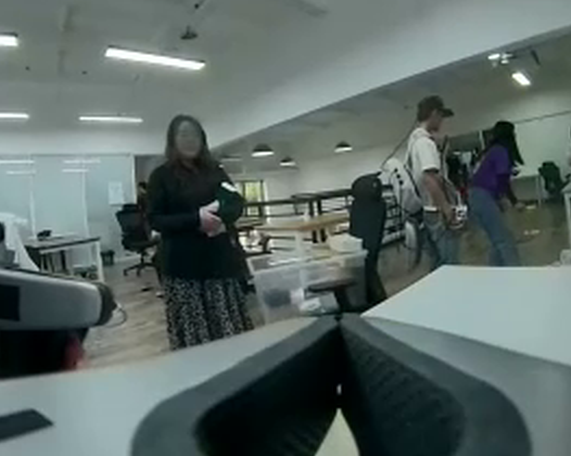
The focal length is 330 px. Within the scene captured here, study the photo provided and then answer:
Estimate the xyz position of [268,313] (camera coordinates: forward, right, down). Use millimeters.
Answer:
(1724, -93, 444)

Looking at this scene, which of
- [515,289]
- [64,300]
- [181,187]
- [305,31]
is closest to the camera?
[64,300]

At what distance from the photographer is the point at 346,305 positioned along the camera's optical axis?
1.653m

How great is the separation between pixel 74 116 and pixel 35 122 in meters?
0.781

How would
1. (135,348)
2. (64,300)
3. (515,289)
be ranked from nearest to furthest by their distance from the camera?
(64,300)
(515,289)
(135,348)

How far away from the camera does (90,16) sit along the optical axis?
3546mm

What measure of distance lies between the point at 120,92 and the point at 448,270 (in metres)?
6.355

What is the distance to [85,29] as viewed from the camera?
3840mm

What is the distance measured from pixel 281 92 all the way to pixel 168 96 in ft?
8.276

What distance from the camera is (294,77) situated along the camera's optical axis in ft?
13.961

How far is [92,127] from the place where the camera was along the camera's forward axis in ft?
18.636

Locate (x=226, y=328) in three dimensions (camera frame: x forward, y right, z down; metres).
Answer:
(1.803, -0.320, 0.548)

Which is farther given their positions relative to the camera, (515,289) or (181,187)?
(181,187)

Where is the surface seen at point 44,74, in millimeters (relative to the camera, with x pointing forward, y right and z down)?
(4858, -4416, -2461)

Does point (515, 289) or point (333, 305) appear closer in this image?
point (515, 289)

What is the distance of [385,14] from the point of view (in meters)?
2.979

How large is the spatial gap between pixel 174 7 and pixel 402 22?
2.933 metres

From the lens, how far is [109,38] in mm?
4155

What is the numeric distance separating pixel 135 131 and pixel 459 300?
20.748 ft

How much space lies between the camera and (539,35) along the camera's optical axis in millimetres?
1891

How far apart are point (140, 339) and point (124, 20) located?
397.1 centimetres

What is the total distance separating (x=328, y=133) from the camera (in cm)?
535.4

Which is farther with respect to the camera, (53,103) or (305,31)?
(53,103)
